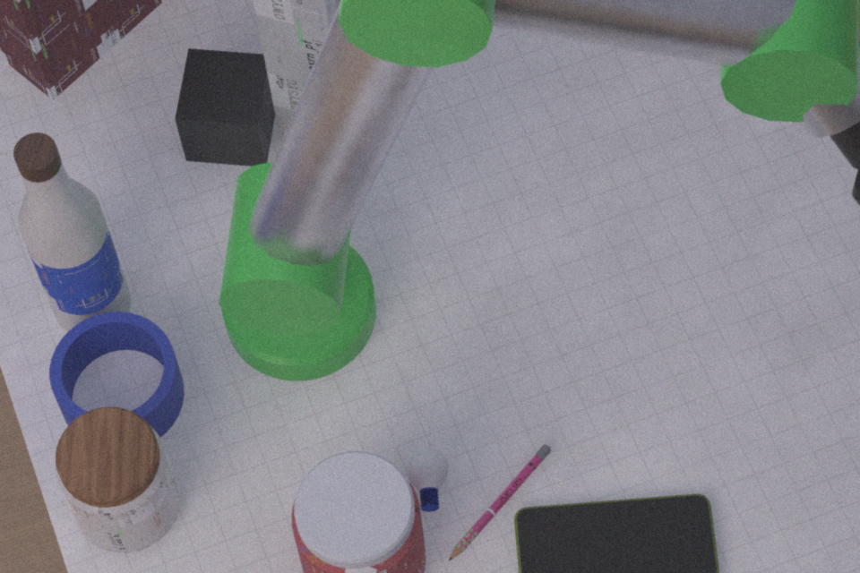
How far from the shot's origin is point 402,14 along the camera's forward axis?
53.47 inches

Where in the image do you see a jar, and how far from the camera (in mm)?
[116,480], 1662 mm

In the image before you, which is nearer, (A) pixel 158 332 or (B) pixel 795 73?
(B) pixel 795 73

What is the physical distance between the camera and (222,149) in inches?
73.60

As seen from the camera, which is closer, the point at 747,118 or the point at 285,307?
the point at 285,307

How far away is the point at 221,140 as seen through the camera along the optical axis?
6.092 feet

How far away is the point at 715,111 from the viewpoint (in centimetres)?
189.3

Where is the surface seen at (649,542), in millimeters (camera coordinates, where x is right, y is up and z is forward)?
(158, -184, 1721)

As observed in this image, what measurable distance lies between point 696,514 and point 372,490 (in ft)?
0.822

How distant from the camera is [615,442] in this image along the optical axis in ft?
5.797

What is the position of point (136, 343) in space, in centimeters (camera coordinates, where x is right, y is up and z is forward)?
(-22.2, -4.3, 180.5)

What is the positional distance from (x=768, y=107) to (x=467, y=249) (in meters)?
0.345

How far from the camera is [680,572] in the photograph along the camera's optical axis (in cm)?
171.0

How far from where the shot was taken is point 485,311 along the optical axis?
1821mm

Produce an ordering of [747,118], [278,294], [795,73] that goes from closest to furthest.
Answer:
1. [795,73]
2. [278,294]
3. [747,118]

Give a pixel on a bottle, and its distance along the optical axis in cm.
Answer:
(67,236), 169.4 cm

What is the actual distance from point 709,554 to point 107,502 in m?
0.431

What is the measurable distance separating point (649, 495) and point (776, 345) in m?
0.156

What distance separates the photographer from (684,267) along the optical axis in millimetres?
1831
